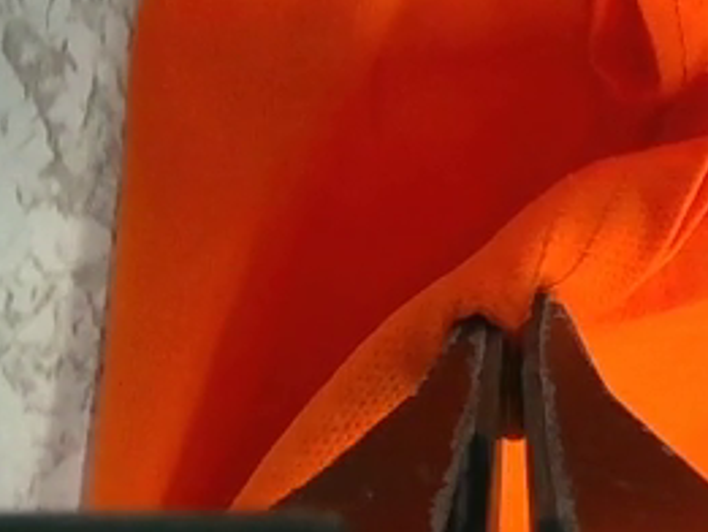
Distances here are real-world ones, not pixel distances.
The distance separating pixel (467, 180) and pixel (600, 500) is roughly 0.127 m.
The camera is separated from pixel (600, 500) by 0.079 m.
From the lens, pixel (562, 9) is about 0.201 m away.
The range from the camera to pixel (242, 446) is 0.195 m.
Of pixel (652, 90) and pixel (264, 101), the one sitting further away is pixel (652, 90).
